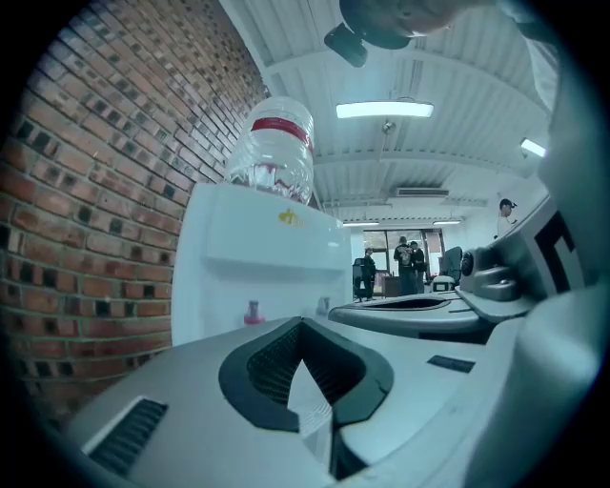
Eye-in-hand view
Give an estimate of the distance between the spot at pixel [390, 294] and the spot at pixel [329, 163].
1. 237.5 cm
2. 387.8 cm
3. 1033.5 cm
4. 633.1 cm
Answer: 2. 387.8 cm
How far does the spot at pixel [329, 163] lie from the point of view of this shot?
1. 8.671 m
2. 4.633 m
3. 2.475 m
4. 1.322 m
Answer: 3. 2.475 m
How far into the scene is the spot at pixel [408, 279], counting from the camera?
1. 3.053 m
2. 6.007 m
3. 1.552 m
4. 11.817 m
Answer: 1. 3.053 m
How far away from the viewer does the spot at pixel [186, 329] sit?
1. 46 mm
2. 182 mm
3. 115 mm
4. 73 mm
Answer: 3. 115 mm
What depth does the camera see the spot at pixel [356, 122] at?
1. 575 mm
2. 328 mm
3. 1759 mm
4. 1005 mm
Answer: 3. 1759 mm
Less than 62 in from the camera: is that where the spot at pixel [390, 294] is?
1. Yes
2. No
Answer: 2. No
